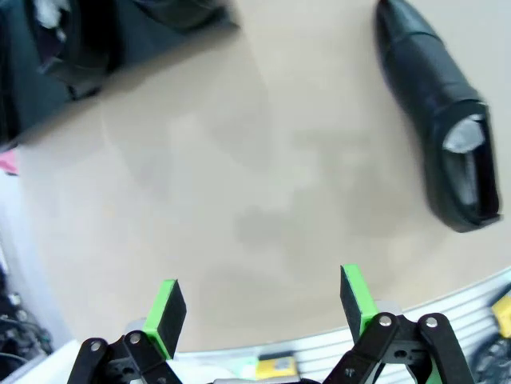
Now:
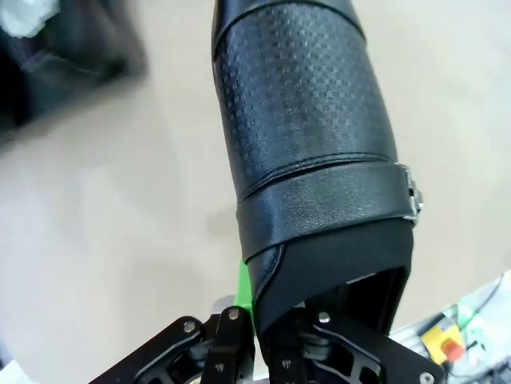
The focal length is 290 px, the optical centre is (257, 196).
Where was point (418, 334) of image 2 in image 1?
[489, 305]
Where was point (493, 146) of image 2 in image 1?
out of view
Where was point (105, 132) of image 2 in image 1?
[199, 81]
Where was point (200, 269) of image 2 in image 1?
[292, 211]
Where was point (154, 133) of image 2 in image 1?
[248, 80]
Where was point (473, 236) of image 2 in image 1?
out of view
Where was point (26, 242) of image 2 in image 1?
[107, 195]
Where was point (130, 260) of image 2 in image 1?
[220, 204]
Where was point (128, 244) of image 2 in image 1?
[219, 188]
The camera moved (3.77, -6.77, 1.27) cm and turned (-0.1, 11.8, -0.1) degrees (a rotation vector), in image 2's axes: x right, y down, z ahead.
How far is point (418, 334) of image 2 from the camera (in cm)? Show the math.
Same point in image 1: (489, 305)
Lens distortion: too large to triangulate
Depth ≈ 50.8 cm
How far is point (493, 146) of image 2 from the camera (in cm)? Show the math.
Same point in image 1: out of view, so can't triangulate
Depth ≈ 31.5 cm
